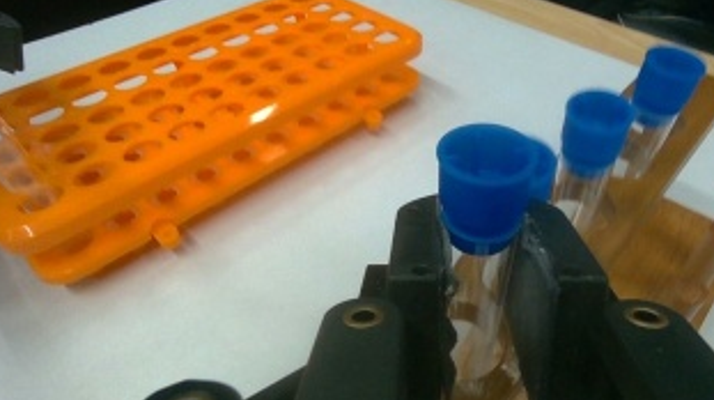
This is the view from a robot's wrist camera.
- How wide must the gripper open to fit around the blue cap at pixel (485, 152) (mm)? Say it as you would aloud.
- Thirteen millimetres
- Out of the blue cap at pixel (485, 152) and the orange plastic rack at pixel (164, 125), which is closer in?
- The blue cap
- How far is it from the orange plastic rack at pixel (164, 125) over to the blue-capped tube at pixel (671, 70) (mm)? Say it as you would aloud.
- Two hundred twenty-eight millimetres
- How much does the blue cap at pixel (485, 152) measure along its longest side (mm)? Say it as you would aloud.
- Twenty-one millimetres
